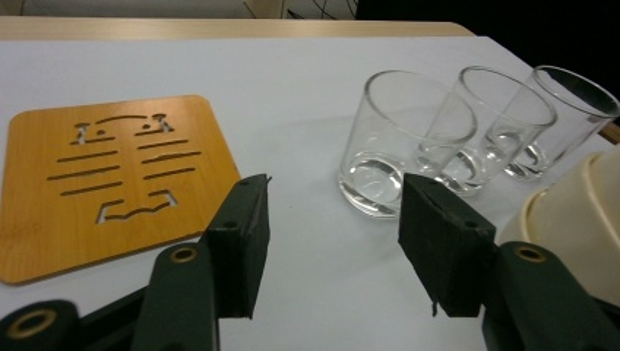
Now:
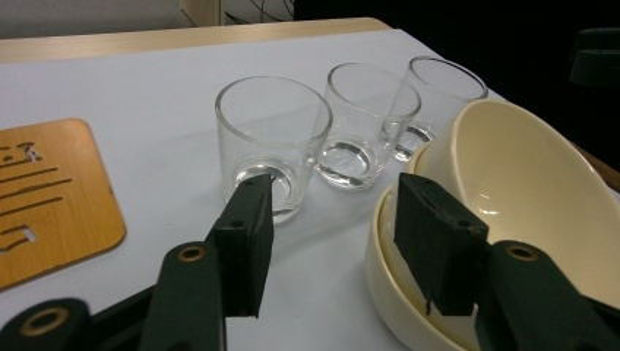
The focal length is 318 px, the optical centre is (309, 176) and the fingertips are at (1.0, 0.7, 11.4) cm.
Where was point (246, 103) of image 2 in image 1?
[393, 93]
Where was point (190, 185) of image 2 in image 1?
[304, 170]
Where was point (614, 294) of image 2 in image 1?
out of view
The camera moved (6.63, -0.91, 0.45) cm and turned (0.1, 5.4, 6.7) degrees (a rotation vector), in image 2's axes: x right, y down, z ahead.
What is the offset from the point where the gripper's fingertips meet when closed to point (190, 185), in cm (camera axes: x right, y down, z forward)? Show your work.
In image 1: (304, 170)
Lens distortion: small
With the camera's turn undone = (304, 170) rotated by (-0.1, -5.4, -6.7) degrees = (273, 173)
Disparity in x = 273 − 190 = 83 px
Pixels from centre = 273 − 309 = -36 px
Depth = (focal length × move right − pixels from centre × move ahead) ÷ disparity = (318 × 6.63 − (-36) × 0.45) ÷ 83 = (2108.34 − (-16.2)) ÷ 83 = 2124.54 ÷ 83 = 25.6 cm
Right of the camera = (x − centre x) × depth ÷ focal length = (190 − 309) × 25.6 ÷ 318 = -9.6 cm
Down from the camera = (y − centre y) × depth ÷ focal length = (185 − 176) × 25.6 ÷ 318 = 0.7 cm
Offset = (right, down, depth) − fingertips = (-9.6, 0.7, 25.6) − (1.0, 0.7, 11.4) = (-10.6, 0.0, 14.2) cm
Is that point where the fingertips would close? no
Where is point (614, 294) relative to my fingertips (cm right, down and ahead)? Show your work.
In image 1: out of view, so can't triangulate
Estimated depth ≈ 15.7 cm
Right of the camera ≈ 15.2 cm
Down from the camera ≈ 5.9 cm
Offset = (right, down, depth) − fingertips = (15.2, 5.9, 15.7) − (1.0, 0.7, 11.4) = (14.2, 5.2, 4.3) cm
Is that point where the fingertips would close? no
